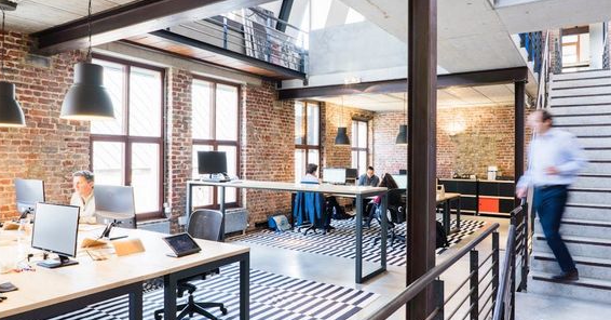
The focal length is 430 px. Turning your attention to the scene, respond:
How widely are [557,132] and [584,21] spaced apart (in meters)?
1.32

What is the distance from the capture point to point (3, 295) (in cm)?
207

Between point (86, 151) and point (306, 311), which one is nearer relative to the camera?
point (306, 311)

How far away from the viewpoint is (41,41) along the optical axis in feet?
15.9

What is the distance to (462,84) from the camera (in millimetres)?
6851

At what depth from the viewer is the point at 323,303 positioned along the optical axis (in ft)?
13.7

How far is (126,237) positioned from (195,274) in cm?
104

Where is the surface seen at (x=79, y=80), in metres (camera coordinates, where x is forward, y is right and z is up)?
(3.12, -1.69, 0.59)

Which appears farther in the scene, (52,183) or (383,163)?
(383,163)

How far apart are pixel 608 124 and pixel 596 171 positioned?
3.76ft

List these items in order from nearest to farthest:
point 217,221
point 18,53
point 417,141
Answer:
point 417,141 → point 217,221 → point 18,53

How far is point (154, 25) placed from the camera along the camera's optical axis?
155 inches

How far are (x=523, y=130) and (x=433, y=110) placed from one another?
500 cm

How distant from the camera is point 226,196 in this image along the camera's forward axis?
7666mm

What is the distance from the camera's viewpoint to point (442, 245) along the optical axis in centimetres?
656

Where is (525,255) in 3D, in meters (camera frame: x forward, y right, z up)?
(3.90, 1.97, -0.86)

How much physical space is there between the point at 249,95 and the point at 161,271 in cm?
571

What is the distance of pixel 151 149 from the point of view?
642 cm

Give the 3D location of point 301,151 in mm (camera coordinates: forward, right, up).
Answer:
(9881, -94, 187)

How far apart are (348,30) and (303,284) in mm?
5005

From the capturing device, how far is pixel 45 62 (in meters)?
4.98

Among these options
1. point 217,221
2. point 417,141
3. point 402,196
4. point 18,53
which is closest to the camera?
point 417,141

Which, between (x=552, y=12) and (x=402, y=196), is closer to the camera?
(x=552, y=12)
